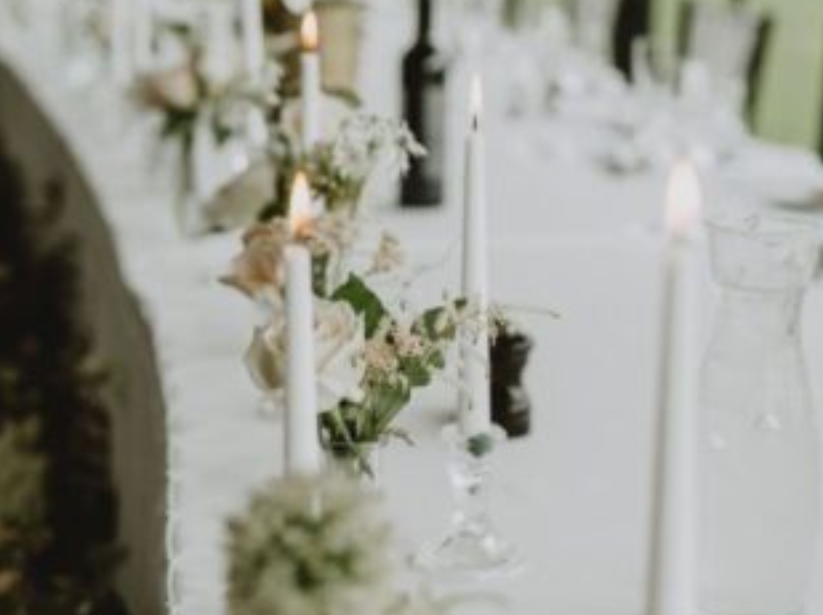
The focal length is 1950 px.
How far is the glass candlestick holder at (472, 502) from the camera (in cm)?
184.2
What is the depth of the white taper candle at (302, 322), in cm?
122.5
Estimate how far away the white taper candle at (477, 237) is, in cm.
172.7
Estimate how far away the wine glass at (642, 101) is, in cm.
409.4
